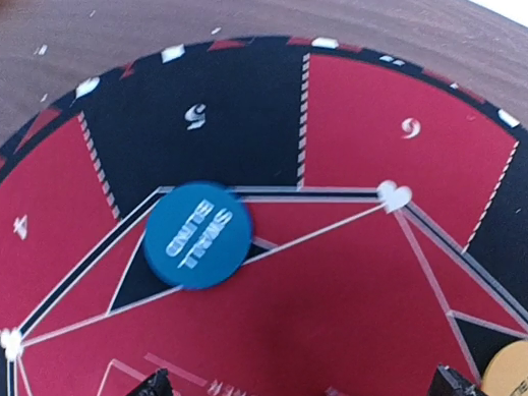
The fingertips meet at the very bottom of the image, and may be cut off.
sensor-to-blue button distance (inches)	5.8
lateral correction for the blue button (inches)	left 1.8
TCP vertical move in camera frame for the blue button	up
